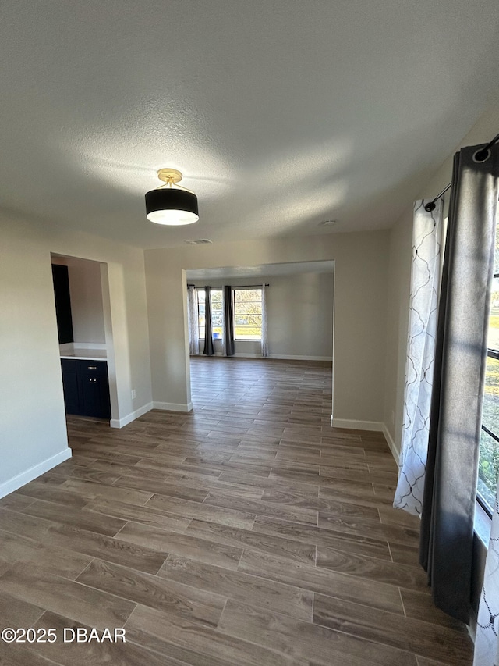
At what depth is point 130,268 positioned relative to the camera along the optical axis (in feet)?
12.2

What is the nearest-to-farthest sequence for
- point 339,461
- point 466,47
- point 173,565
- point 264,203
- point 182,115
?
point 466,47
point 182,115
point 173,565
point 264,203
point 339,461

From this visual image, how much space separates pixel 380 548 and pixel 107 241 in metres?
3.95

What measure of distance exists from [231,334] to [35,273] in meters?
6.07

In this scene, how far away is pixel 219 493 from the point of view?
2.26 metres

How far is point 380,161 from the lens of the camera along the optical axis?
1601 millimetres

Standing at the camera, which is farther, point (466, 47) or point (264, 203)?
point (264, 203)

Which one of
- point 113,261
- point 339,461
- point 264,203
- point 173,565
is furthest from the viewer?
point 113,261

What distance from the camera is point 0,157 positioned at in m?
1.48

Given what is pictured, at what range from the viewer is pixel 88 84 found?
3.33 feet

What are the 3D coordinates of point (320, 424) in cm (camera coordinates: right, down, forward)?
(94, 122, 356)

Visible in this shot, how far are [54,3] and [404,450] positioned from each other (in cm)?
275

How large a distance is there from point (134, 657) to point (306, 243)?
3.56m

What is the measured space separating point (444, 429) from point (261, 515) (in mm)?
1434

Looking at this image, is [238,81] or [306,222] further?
[306,222]

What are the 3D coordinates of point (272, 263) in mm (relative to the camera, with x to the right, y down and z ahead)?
(300, -905, 3477)

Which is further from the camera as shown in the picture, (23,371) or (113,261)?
(113,261)

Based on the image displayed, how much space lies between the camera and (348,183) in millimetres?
1899

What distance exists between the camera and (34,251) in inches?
98.9

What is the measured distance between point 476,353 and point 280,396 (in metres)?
3.75

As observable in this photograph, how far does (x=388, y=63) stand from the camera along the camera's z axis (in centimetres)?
96

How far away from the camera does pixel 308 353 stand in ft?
25.6

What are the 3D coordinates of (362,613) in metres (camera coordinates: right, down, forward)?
(0.57, 1.41, 1.35)
